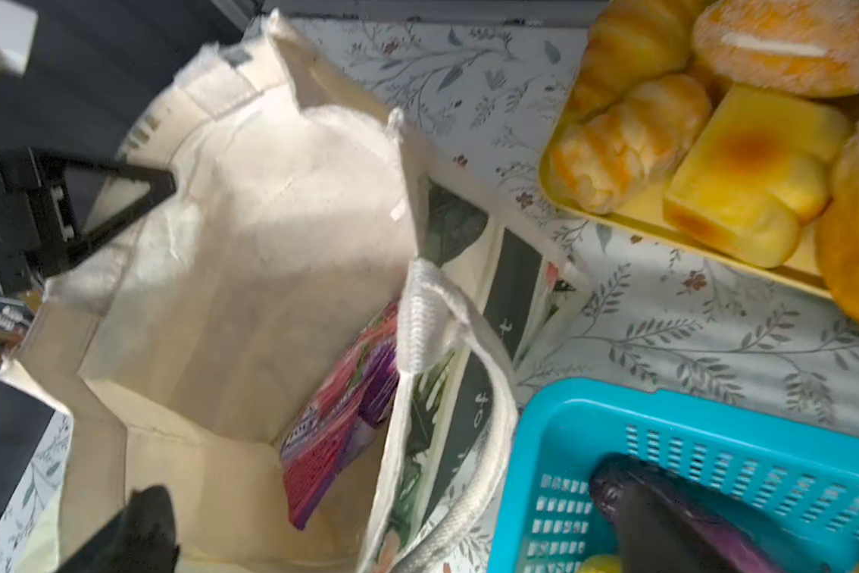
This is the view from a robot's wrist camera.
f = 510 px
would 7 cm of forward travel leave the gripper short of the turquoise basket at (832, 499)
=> yes
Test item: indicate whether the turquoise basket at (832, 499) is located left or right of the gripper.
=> right
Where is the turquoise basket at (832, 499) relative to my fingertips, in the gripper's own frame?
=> right by 20.4 cm, down by 12.6 cm, forward by 9.4 cm
